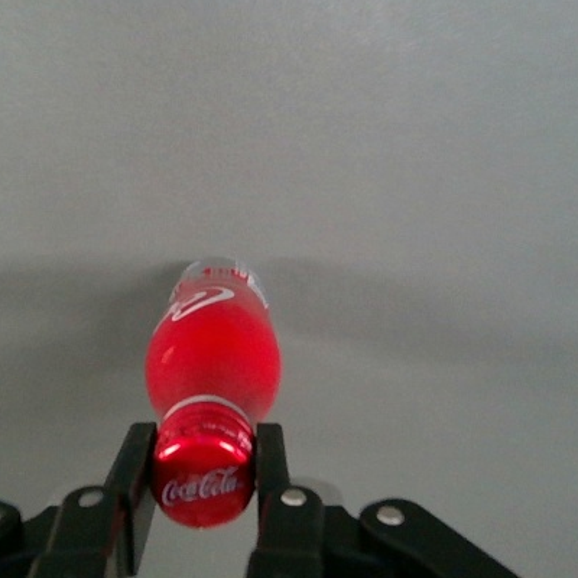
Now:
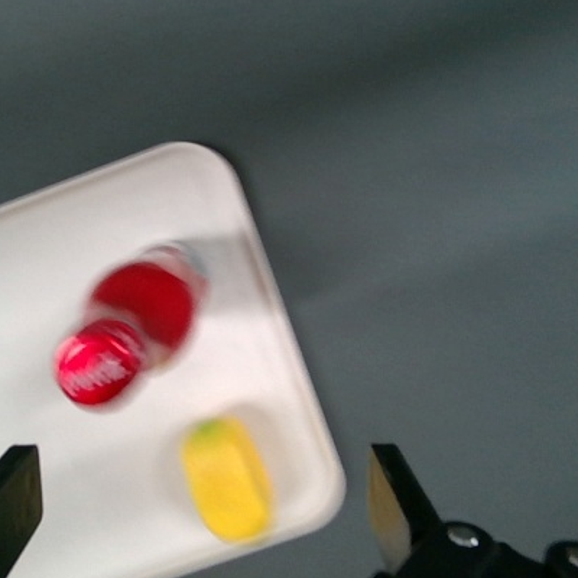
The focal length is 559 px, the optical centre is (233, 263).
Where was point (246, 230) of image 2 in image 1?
out of view
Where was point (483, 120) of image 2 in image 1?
out of view
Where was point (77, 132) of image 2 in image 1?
out of view
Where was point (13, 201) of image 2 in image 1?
out of view
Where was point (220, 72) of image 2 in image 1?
out of view
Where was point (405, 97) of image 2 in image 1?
out of view
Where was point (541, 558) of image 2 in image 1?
on the gripper
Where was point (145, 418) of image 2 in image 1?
out of view
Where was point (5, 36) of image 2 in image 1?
out of view
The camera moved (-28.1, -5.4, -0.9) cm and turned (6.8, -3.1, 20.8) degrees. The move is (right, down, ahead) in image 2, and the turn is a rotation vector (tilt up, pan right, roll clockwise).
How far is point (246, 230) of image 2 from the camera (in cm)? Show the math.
In image 1: out of view, so can't triangulate
Depth ≈ 35.3 cm
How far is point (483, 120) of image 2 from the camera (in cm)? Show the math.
In image 1: out of view, so can't triangulate
Depth ≈ 34.8 cm
